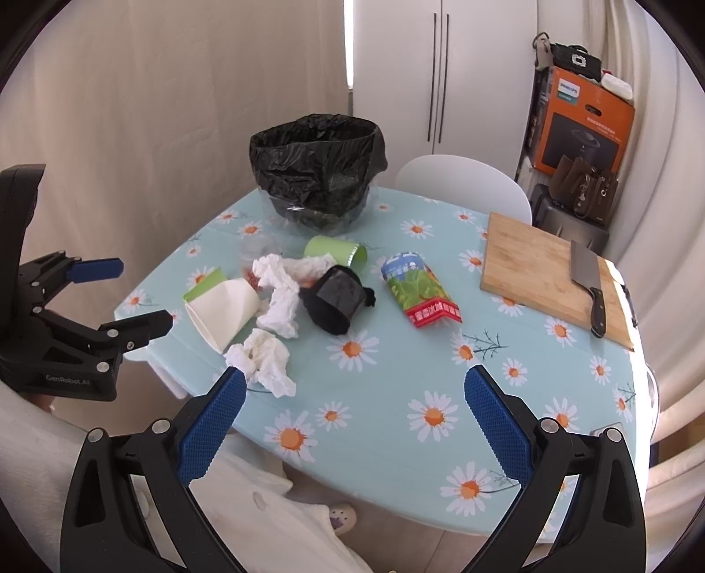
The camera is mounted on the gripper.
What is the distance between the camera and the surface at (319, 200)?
40.3 centimeters.
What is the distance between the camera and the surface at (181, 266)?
46.4 centimeters.
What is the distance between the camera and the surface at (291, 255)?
46.8 centimeters.
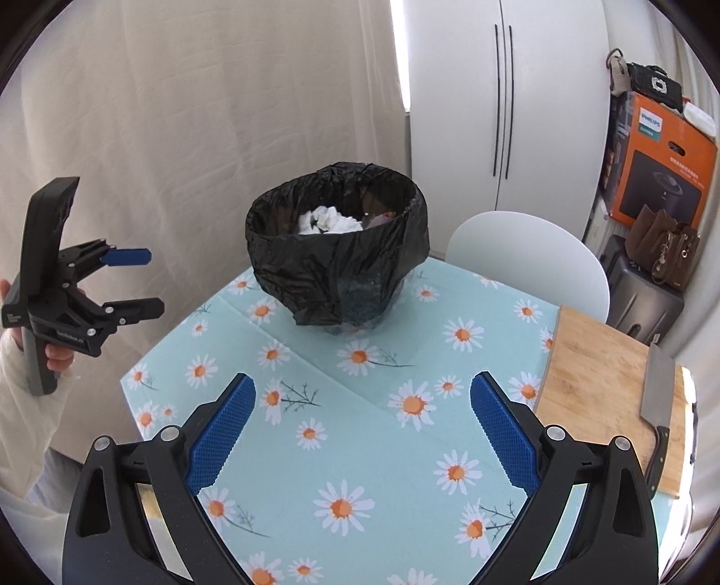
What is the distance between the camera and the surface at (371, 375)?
36.2 centimeters.
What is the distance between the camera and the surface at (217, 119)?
52.7 centimeters.
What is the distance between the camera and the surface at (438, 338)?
39.3 centimeters.
